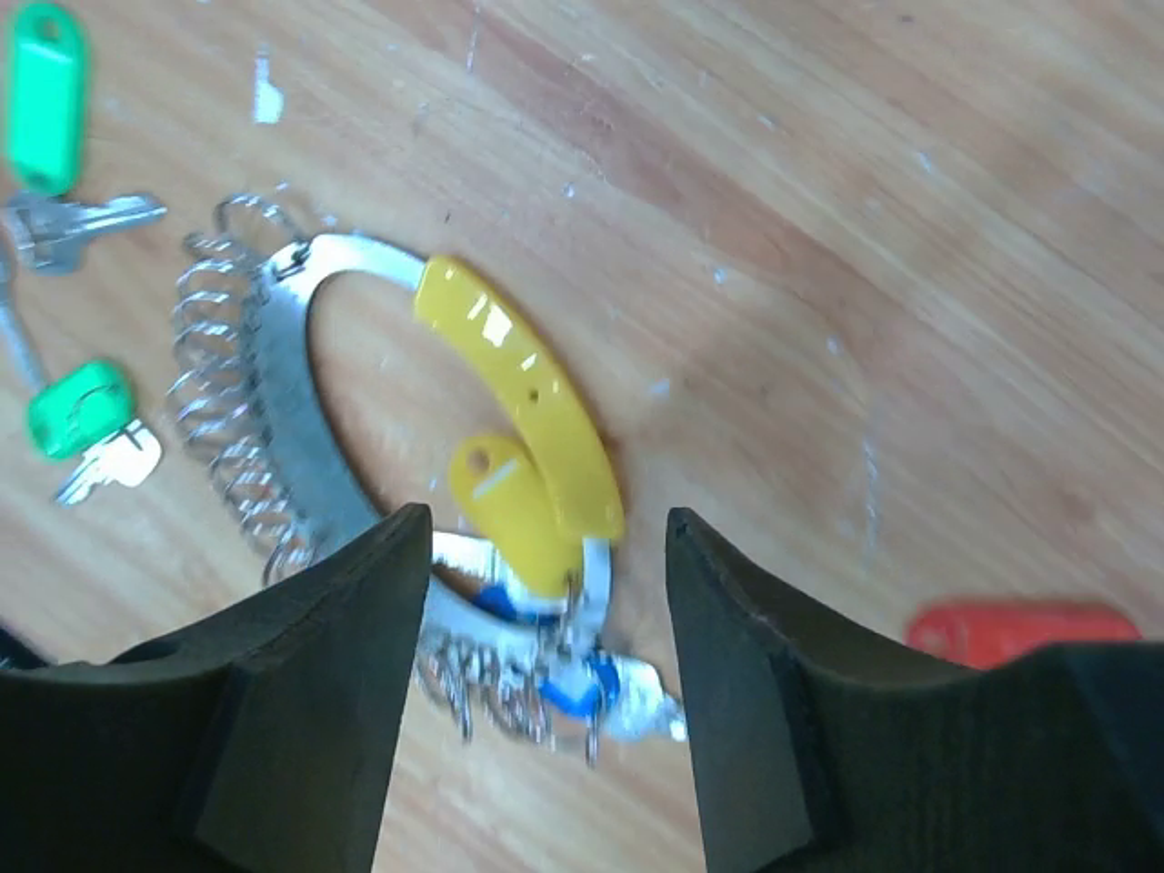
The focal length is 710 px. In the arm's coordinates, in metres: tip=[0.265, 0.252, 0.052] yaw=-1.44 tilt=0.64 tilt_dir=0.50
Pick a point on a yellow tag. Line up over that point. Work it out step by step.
Yellow tag: pixel (501, 513)
Spot straight below the gripper: (581, 479)
Offset right in the picture ≈ -0.022 m
Offset up in the picture ≈ -0.011 m
Picture right, in the arm's axes = (cos(yaw), sin(yaw)) = (cos(-1.44), sin(-1.44)) = (0.130, -0.991)
Picture up, in the arm's axes = (-sin(yaw), cos(yaw)) = (0.991, 0.130)
Move = offset right × picture right + offset up × picture up = -0.022 × (0.130, -0.991) + (-0.011) × (0.991, 0.130) = (-0.014, 0.020) m
Goal = tip + move = (0.265, 0.252) + (-0.014, 0.020) = (0.251, 0.272) m
Distance to move = √((-0.014)² + 0.020²) = 0.024 m
Lined up to begin with (within 0.02 m)? 0.024 ≥ 0.02, so no
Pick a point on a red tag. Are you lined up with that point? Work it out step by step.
Red tag: pixel (1019, 633)
Spot straight below the gripper: (581, 479)
Offset right in the picture ≈ 0.104 m
Offset up in the picture ≈ -0.029 m
Picture right, in the arm's axes = (cos(yaw), sin(yaw)) = (cos(-1.44), sin(-1.44)) = (0.130, -0.991)
Picture up, in the arm's axes = (-sin(yaw), cos(yaw)) = (0.991, 0.130)
Move = offset right × picture right + offset up × picture up = 0.104 × (0.130, -0.991) + (-0.029) × (0.991, 0.130) = (-0.015, -0.107) m
Goal = tip + move = (0.265, 0.252) + (-0.015, -0.107) = (0.250, 0.145) m
Distance to move = √((-0.015)² + (-0.107)²) = 0.108 m
Lined up (within 0.02 m)? 0.108 ≥ 0.02, so no
